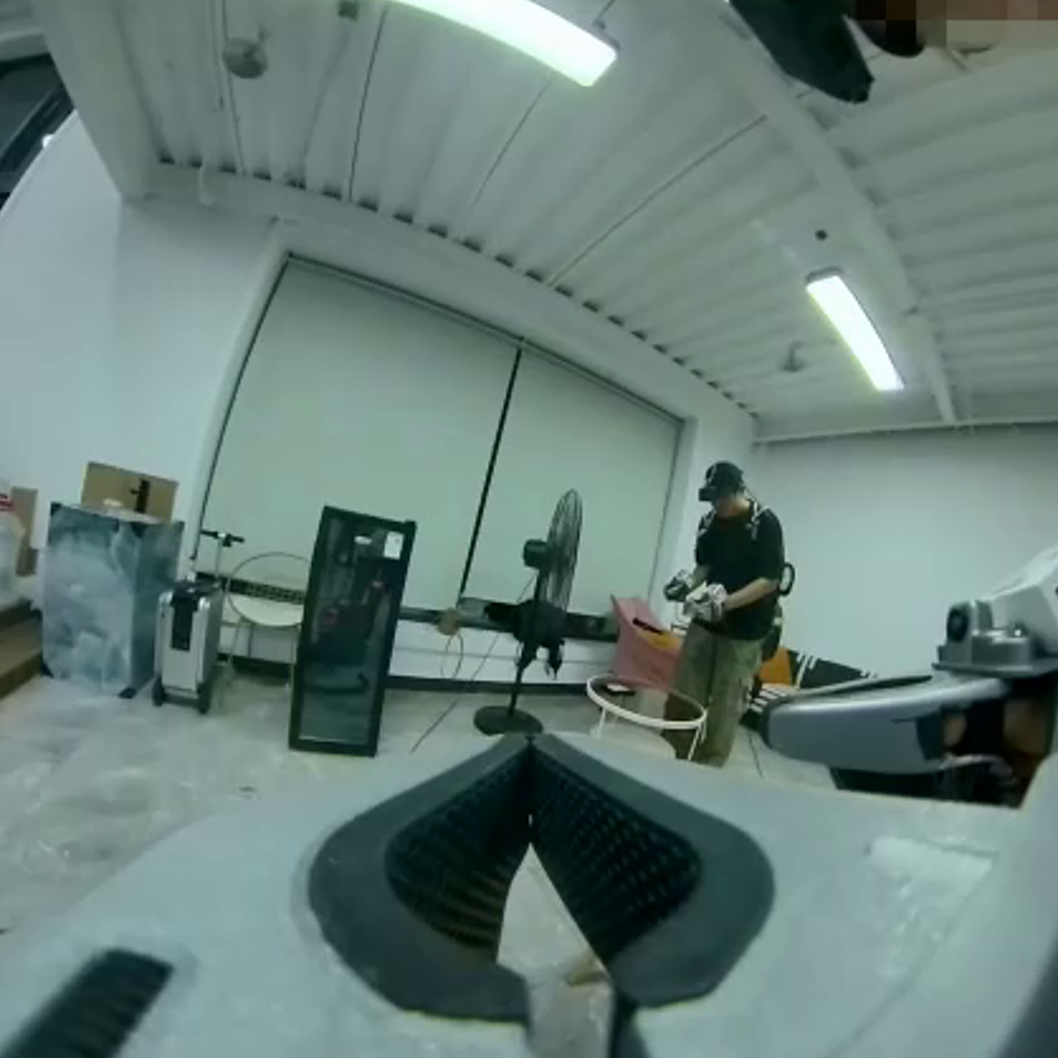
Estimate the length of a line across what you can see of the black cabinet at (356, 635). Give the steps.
Physical size ≈ 39.7 cm
Edges: (301, 625), (394, 642)
Apparent size = √((394 − 301)² + (642 − 625)²) = 95 px
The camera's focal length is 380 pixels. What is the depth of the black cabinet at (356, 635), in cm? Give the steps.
Distance = focal length × physical size ÷ apparent size = 380 × 39.7 ÷ 95 = 158.8 cm
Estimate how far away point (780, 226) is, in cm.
147.2
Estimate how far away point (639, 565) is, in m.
3.523
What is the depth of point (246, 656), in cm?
194.5
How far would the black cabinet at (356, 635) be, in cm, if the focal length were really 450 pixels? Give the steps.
Distance = focal length × physical size ÷ apparent size = 450 × 39.7 ÷ 95 = 188.1 cm
